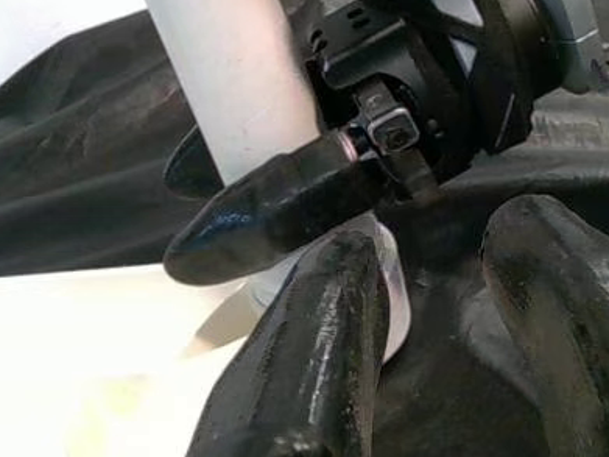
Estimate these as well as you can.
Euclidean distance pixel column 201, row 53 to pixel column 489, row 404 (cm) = 13.9
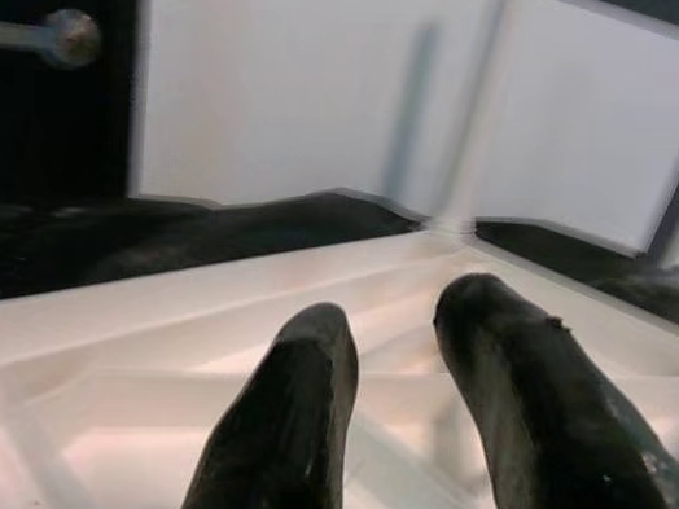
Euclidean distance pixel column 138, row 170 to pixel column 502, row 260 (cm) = 38.9
